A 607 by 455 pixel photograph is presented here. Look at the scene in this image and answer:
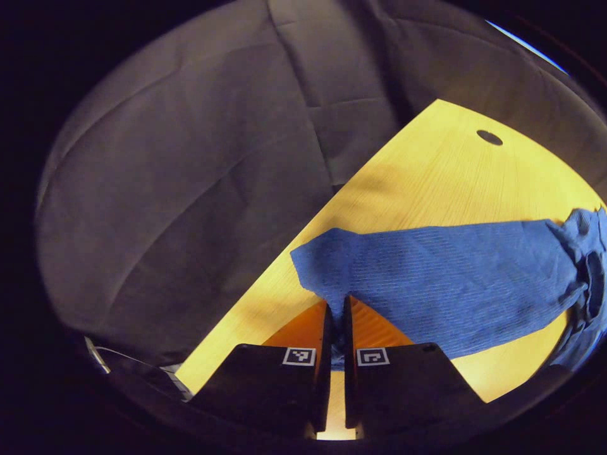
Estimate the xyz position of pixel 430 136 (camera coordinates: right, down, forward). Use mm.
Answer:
(167, -145, 210)

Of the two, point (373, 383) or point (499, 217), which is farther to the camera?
point (499, 217)

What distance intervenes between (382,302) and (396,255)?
0.043 metres

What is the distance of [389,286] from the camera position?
0.128 meters

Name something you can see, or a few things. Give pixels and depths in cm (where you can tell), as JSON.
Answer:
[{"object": "yellow wooden tabletop", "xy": [439, 177], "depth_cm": 17.4}, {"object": "jacket", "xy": [590, 265]}, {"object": "sleeve", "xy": [439, 277], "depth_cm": 12.0}]

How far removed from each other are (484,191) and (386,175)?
0.376 feet

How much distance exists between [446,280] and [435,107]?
358 millimetres

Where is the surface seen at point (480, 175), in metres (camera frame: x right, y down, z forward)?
(0.201, -0.073, 0.160)

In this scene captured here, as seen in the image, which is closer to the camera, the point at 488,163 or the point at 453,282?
the point at 453,282

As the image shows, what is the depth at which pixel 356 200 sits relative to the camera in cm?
18.5

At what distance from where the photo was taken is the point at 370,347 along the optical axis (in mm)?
71

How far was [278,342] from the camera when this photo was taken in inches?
3.26

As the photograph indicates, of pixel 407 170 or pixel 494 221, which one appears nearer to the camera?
pixel 494 221

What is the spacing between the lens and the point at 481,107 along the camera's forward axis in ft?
0.681

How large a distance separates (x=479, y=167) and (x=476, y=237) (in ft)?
0.400

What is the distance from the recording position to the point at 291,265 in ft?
0.544

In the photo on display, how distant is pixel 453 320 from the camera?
0.097 m

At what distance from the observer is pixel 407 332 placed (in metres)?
0.106
